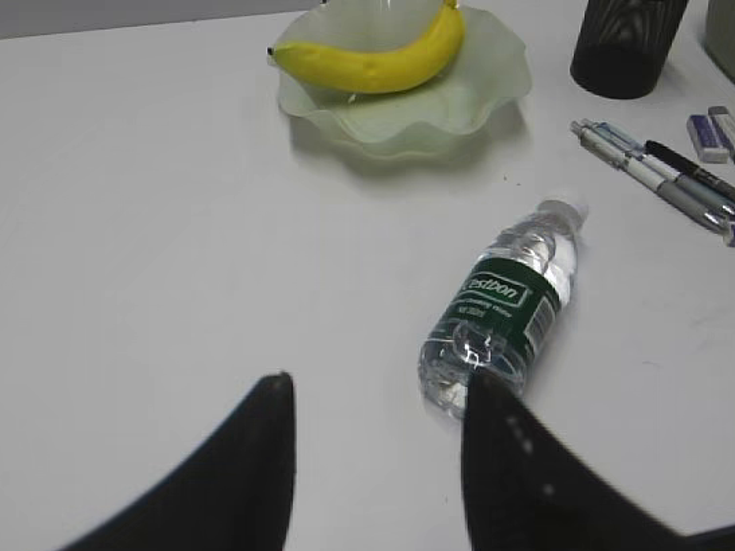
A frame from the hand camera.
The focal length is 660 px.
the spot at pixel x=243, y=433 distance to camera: 9.5 centimetres
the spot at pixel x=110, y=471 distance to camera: 36.7 centimetres
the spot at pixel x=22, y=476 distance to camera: 36.4 centimetres
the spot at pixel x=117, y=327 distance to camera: 42.8 centimetres
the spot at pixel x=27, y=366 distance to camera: 40.8 centimetres
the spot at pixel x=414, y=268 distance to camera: 46.2 centimetres
